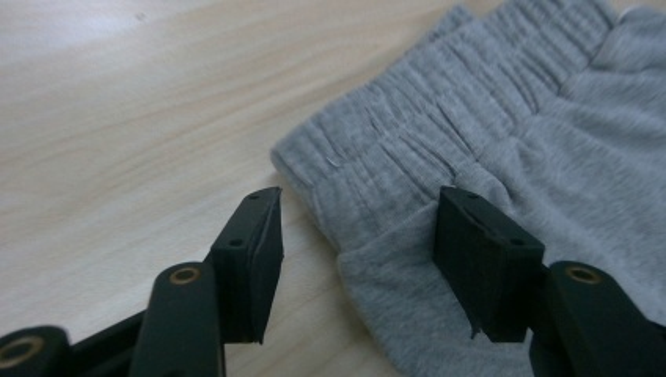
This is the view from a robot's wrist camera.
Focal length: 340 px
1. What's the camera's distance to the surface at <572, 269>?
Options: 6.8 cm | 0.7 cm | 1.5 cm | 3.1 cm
6.8 cm
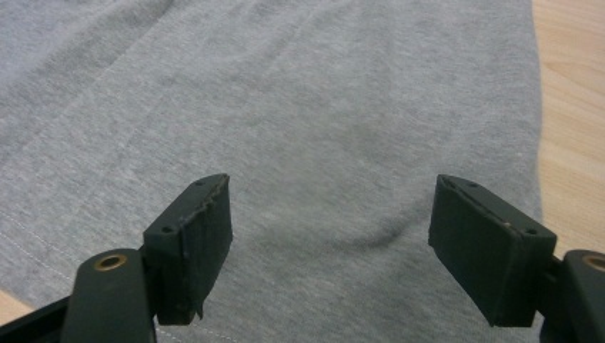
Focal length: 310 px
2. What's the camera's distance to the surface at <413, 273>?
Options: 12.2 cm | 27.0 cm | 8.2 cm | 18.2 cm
12.2 cm
